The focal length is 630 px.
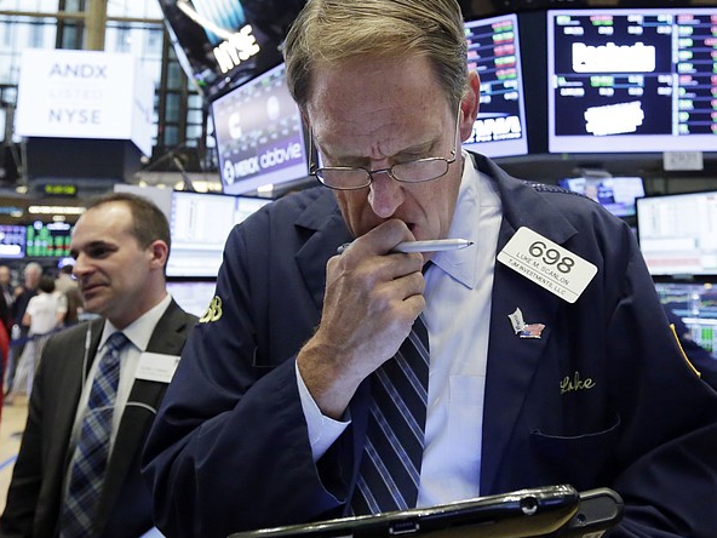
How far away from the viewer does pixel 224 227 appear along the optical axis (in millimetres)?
3715

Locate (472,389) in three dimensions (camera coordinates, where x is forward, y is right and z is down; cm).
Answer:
(90, 17, 17)

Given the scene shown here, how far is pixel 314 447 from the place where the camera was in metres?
0.81

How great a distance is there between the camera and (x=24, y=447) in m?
1.92

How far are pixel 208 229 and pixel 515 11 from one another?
6.61 ft

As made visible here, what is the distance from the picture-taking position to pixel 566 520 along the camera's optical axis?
0.60 meters

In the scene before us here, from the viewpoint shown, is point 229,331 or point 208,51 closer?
point 229,331

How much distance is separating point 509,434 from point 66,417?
1.43 m

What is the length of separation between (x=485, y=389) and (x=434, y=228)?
24cm

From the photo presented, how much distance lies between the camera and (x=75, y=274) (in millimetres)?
2109

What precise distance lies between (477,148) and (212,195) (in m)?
1.54

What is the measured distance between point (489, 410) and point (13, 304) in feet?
32.8

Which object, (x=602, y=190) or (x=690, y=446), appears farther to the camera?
(x=602, y=190)

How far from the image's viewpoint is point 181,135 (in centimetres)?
1769

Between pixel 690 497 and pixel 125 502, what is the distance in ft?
4.56

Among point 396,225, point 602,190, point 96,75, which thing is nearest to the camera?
point 396,225

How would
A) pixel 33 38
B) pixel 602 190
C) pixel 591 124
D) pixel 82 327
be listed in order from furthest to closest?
pixel 33 38 → pixel 602 190 → pixel 591 124 → pixel 82 327

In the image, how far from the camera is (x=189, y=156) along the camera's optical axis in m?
13.4

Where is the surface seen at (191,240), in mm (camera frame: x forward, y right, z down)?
(3678, -938, -160)

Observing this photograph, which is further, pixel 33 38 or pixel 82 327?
pixel 33 38

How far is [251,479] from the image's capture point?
78 cm

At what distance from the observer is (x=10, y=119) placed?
43.6 ft

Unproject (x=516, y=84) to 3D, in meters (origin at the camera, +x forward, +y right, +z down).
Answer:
(3.08, 0.77, -0.90)
